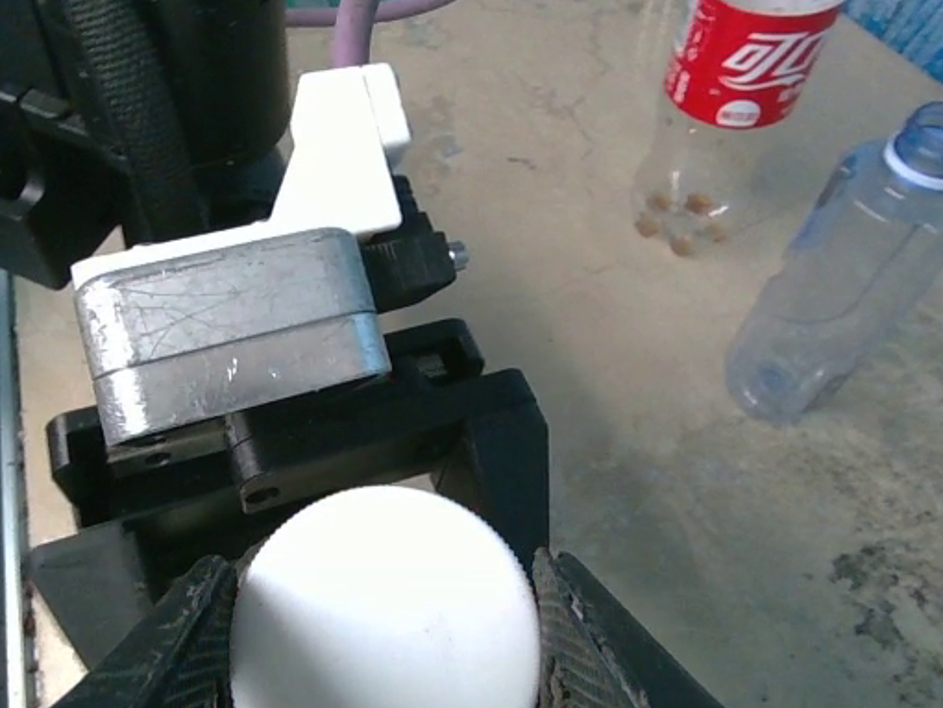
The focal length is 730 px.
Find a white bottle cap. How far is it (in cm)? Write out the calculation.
Location: (387, 646)
Edge pixels: (233, 639), (538, 639)
Size in pixels = 538 - 233 = 305 px
Physical size: about 3.7 cm
Distance = focal length * physical size / size in pixels = 730 * 3.7 / 305 = 8.9 cm
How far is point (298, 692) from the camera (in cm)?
8.5
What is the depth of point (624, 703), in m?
0.065
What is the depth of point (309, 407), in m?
0.159
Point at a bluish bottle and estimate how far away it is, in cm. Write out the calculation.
Location: (884, 230)
Edge pixels: (805, 223), (917, 298)
Size in pixels = sqrt((917 - 805)^2 + (298 - 223)^2) = 135 px
Physical size: about 5.4 cm
Distance = focal length * physical size / size in pixels = 730 * 5.4 / 135 = 29.2 cm
